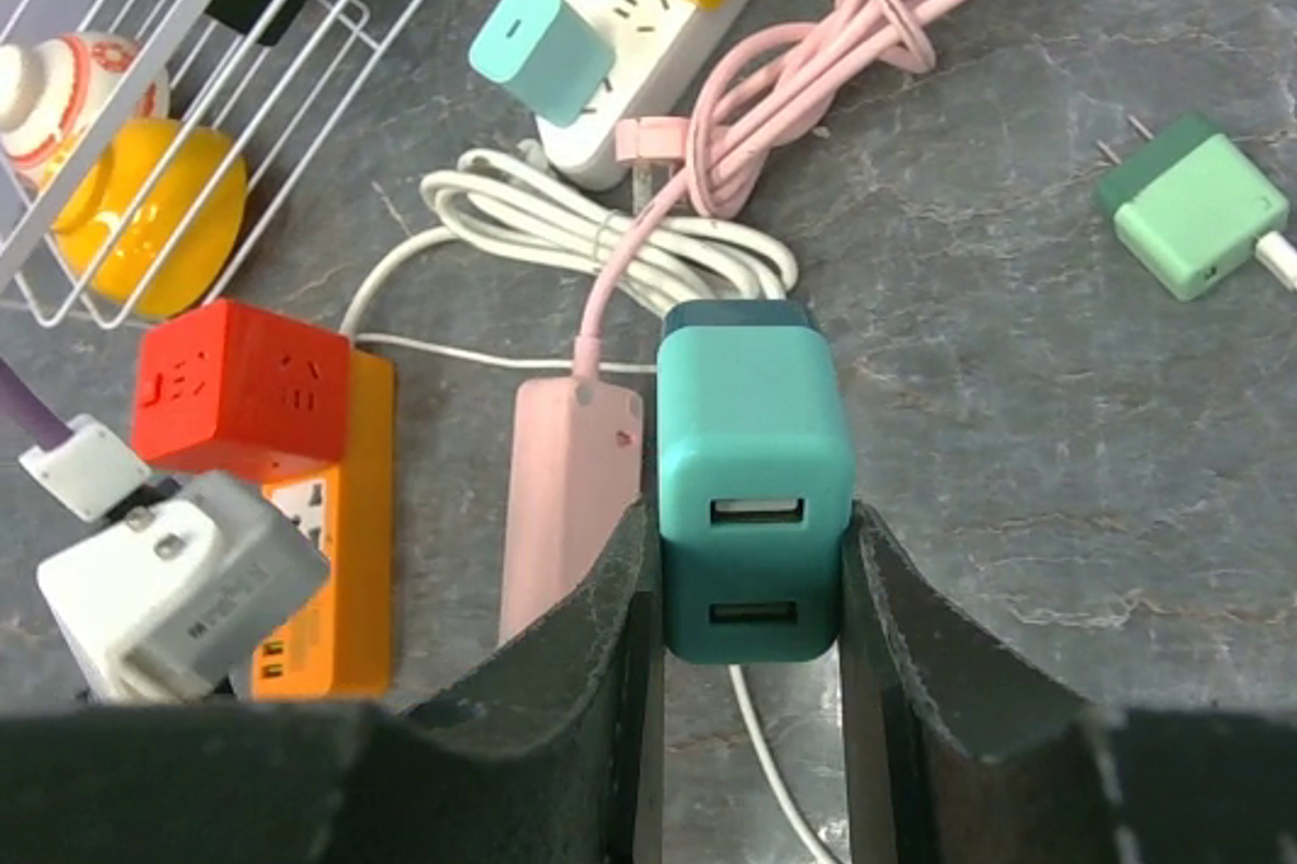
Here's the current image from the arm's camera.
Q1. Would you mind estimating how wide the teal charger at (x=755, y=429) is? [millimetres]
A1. Looks like 25 millimetres.

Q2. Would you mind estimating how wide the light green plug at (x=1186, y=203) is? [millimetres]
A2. Looks like 42 millimetres.

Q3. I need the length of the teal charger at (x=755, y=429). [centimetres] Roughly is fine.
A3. 5 centimetres.

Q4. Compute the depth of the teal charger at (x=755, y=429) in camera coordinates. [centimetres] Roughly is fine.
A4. Close to 13 centimetres.

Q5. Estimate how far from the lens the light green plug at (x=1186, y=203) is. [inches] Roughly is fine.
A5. Roughly 12 inches.

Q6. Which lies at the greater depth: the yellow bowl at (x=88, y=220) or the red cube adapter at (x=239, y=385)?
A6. The yellow bowl is the farther one.

